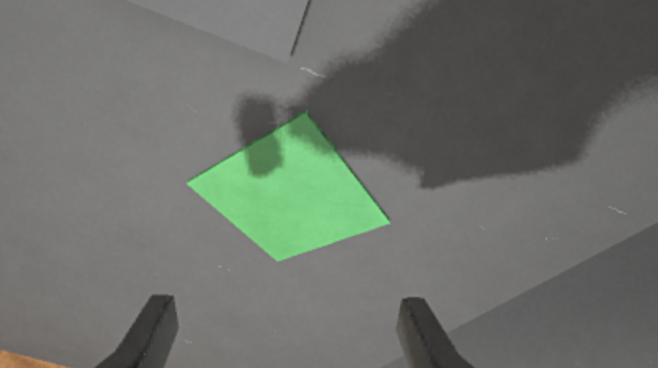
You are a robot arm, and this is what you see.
How does the arm need to move the fingertips, in the gripper frame, to reach the tile near <290, 190>? The displacement from the fingertips to the tile near <290, 190> in the end-effector frame is 0.001 m to the right, 0.010 m up and 0.092 m forward.
fingers -> the spot at pixel <457, 55>: lateral, vertical, depth? I can touch the spot at pixel <457, 55> with my fingertips by moving 0.066 m to the right, 0.081 m up and 0.057 m forward.
Is the spot at pixel <620, 129> sitting left or right of the fingertips? The side of the gripper that the spot at pixel <620, 129> is on is the right.
how far do the fingers have to go forward to get to the spot at pixel <620, 129> Depth-wise, along the approach, the spot at pixel <620, 129> lies in front of the fingers by 0.057 m.
Is the spot at pixel <309, 294> less than 0.4 m from the gripper's fingertips? Answer yes or no. Yes
